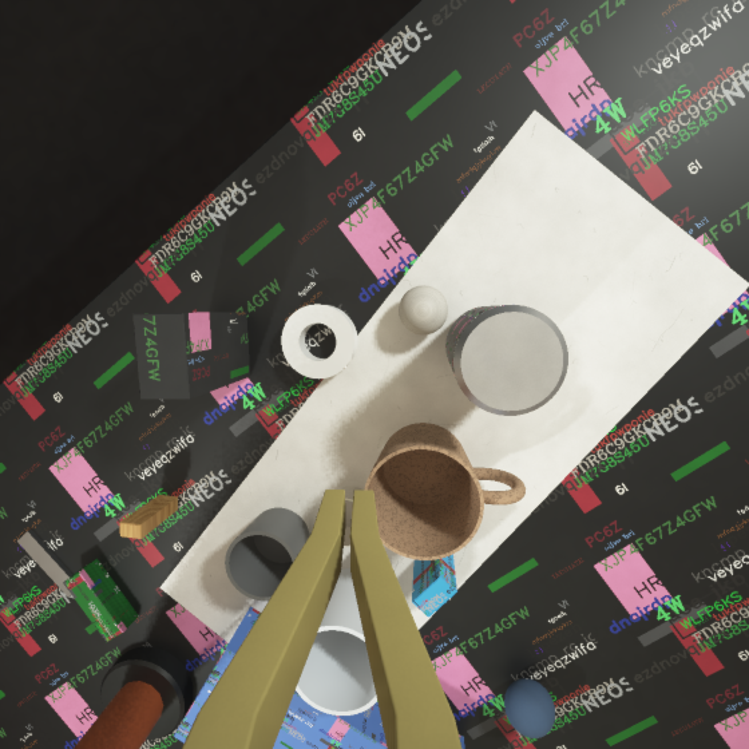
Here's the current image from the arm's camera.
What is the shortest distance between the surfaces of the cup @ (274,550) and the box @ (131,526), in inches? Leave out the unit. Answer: 3
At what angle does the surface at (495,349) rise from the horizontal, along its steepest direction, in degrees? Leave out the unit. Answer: 0
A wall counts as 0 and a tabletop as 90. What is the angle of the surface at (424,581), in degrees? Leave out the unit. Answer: 1
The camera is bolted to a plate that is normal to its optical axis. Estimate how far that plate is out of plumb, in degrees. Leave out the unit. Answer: 80
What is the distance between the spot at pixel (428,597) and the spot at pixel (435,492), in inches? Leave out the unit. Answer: 3
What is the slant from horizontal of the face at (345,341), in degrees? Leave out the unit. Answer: 1
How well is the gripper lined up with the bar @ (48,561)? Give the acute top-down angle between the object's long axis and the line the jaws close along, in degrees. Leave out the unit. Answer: 48
